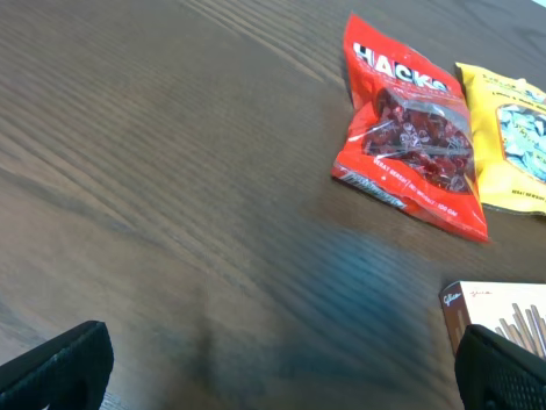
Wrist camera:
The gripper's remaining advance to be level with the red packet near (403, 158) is 15 cm.
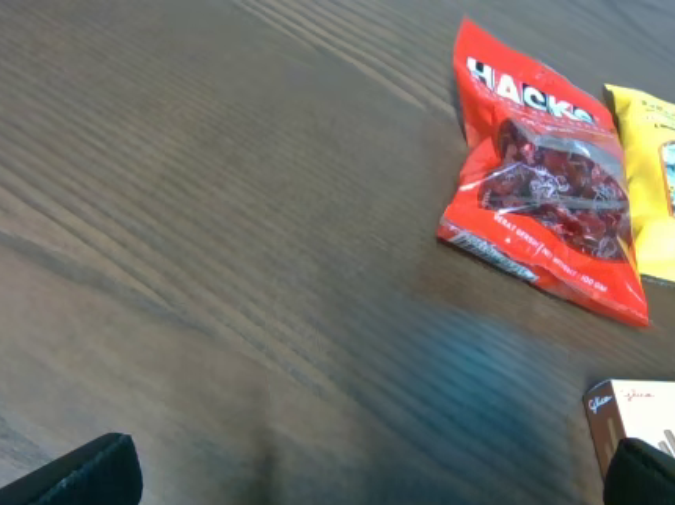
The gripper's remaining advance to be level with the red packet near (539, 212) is 15 cm.
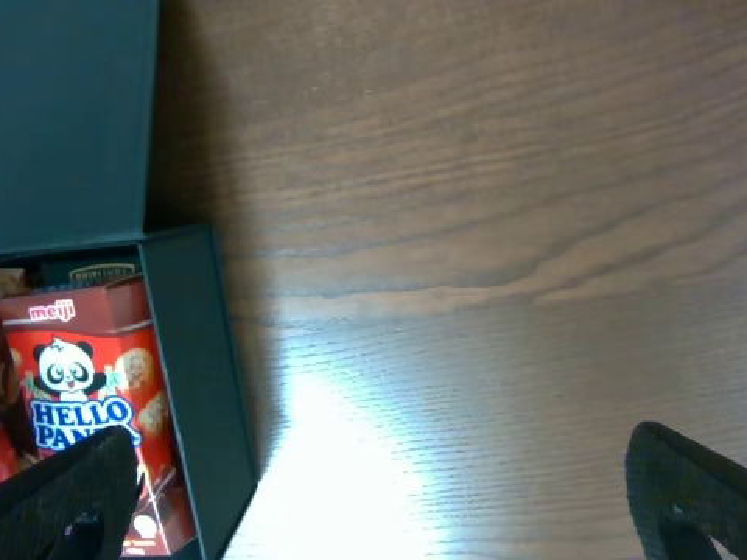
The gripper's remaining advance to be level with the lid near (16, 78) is 20 cm.
